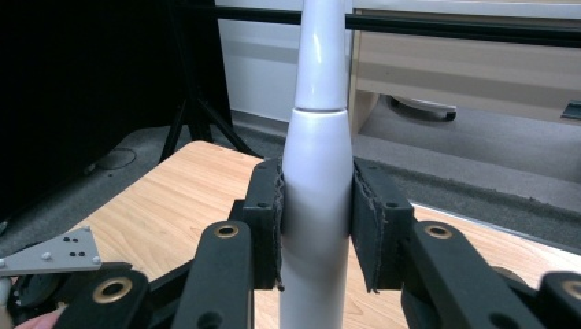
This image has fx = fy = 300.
the camera and the spot at column 521, row 244 less than 200 mm apart?
a: Yes b: No

b

For this image, determine the depth of the white electric toothbrush at column 315, row 199.
a: 144 mm b: 90 mm

b

Give me the depth of the spot at column 315, row 100.
a: 85 mm b: 126 mm

a

What's the depth to the spot at column 259, row 259?
a: 152 mm b: 78 mm c: 40 mm

b

Along the viewing direction, how far away is the spot at column 145, row 59?
a: 391 mm b: 2870 mm c: 760 mm d: 1477 mm

d

closer one? the spot at column 150, row 44 / the spot at column 302, row 96
a: the spot at column 302, row 96 b: the spot at column 150, row 44

a

What's the 3D distance the white electric toothbrush at column 315, row 199 to the spot at column 150, row 44?
a: 1666 mm b: 3160 mm

a

